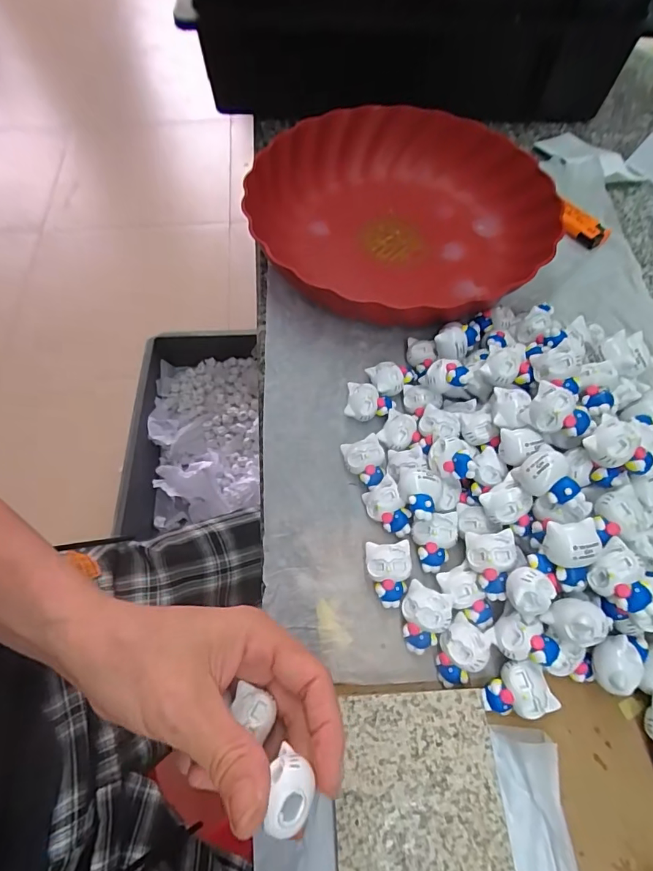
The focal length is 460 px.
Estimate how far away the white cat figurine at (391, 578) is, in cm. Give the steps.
Endpoints: (388, 543), (388, 608)
Actual span ~ 3.6 cm
Span in pixels = 608 - 543 = 65 px
Depth = focal length * actual span / span in pixels = 460 * 3.6 / 65 = 25.5 cm
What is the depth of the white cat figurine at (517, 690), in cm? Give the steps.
Endpoints: (482, 701), (559, 701)
Actual span ~ 3.9 cm
Span in pixels = 559 - 482 = 77 px
Depth = focal length * actual span / span in pixels = 460 * 3.9 / 77 = 23.3 cm
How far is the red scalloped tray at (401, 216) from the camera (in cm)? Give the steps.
Endpoints: (242, 212), (561, 212)
Actual span ~ 26.9 cm
Span in pixels = 561 - 242 = 319 px
Depth = focal length * actual span / span in pixels = 460 * 26.9 / 319 = 38.8 cm
